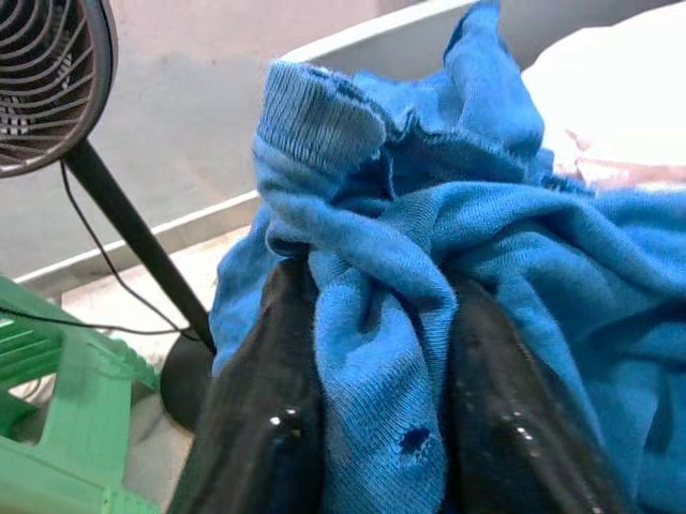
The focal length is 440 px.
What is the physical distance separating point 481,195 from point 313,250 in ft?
0.120

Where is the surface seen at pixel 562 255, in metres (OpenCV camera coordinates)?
(0.044, -0.001, 0.086)

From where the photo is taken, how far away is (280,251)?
0.292ft

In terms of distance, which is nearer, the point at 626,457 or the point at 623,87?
the point at 626,457

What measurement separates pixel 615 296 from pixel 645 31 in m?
0.256

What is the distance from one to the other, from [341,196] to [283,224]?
1.2 cm

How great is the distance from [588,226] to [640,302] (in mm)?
20

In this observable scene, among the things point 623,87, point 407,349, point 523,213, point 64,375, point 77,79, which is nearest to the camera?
point 407,349

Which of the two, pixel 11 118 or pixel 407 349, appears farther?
pixel 11 118

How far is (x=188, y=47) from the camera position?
81.3 centimetres

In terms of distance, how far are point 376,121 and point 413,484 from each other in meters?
0.056

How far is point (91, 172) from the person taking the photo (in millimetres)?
599

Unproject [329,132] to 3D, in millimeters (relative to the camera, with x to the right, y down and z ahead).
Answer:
(-3, -21, 71)

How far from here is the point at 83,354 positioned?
78.7cm

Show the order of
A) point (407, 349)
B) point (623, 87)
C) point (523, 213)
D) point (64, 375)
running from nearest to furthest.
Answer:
point (407, 349) < point (523, 213) < point (623, 87) < point (64, 375)

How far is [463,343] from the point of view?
68 mm

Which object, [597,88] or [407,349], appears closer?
[407,349]

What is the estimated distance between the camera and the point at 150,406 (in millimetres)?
835

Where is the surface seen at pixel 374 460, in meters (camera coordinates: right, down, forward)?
(0.004, 0.027, 0.058)

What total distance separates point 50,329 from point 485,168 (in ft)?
2.809

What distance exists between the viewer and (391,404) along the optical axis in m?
0.061

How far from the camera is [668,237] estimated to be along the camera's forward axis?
9.6 cm

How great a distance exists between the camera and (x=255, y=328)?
6.8cm
